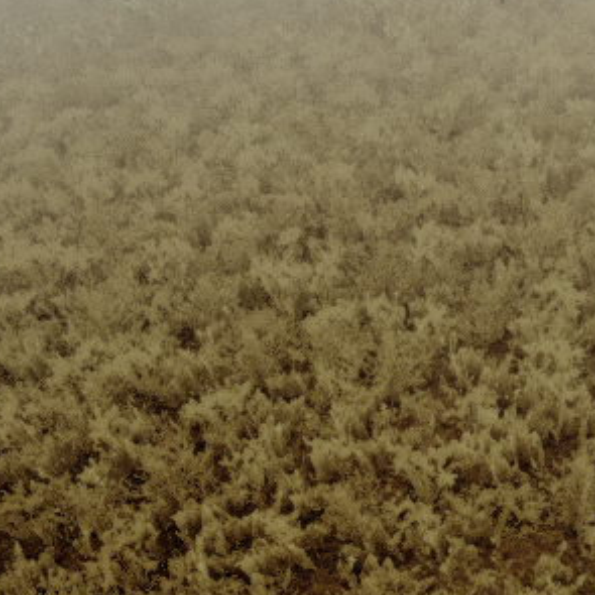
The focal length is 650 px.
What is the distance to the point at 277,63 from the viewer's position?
12594mm

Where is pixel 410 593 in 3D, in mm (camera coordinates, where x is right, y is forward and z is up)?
(723, 3863, -1878)

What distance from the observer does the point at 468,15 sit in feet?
43.2

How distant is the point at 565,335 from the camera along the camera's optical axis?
5.35 metres

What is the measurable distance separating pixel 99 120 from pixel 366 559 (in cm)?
1017

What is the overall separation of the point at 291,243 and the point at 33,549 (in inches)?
175

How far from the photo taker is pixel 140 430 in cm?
563

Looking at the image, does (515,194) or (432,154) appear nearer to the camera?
(515,194)

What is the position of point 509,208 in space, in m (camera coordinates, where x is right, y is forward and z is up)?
(2.64, 7.87, 1.07)

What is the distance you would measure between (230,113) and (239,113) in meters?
0.65

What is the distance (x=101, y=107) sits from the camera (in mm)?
12556

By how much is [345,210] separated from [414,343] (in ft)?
8.43

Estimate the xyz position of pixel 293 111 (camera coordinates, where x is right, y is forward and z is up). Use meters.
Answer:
(0.01, 10.43, 2.84)

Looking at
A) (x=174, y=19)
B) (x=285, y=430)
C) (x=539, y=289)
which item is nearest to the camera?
(x=285, y=430)

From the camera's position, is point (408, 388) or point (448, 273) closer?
point (408, 388)

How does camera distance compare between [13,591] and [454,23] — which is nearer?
[13,591]

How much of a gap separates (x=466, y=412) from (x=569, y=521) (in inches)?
45.5

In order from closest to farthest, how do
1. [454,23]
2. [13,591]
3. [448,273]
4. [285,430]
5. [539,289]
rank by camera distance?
[13,591] → [285,430] → [539,289] → [448,273] → [454,23]

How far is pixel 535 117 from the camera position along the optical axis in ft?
27.8

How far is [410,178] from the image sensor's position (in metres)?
7.89

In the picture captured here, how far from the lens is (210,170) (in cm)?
981

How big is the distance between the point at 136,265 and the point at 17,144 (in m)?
5.37

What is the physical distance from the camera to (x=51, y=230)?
869 cm
